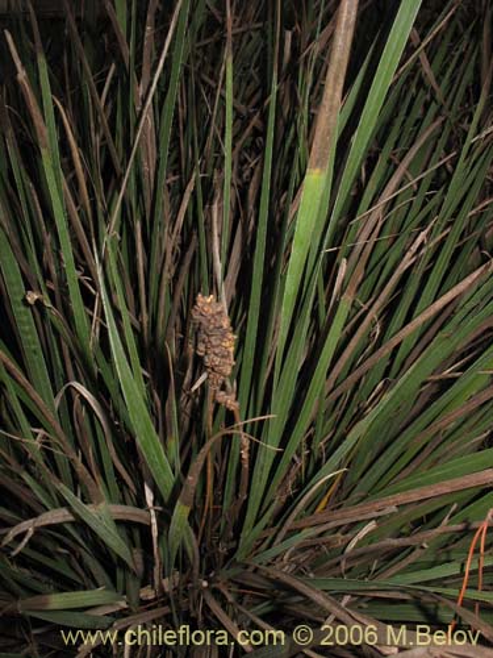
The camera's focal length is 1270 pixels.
[request] width of the brown seed capsule at <214, 342>? Tell me briefly.
[reply] My estimate is 29mm.
[request] Quick question, how long is the brown seed capsule at <214, 342>? Tell me briefly.
[reply] Around 85mm long.
[request] What depth would a depth sensor at the camera report for the brown seed capsule at <214, 342>? Tell me briefly.
[reply] 975mm.
